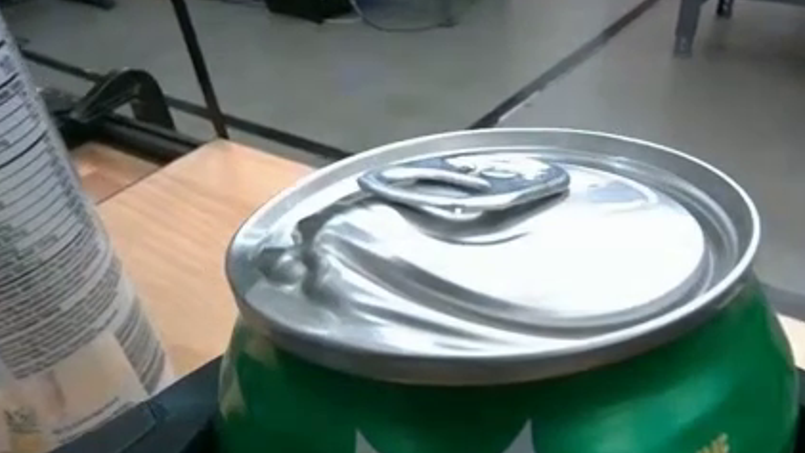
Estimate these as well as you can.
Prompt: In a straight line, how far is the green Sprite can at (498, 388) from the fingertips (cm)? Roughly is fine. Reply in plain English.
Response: Close to 5 cm.

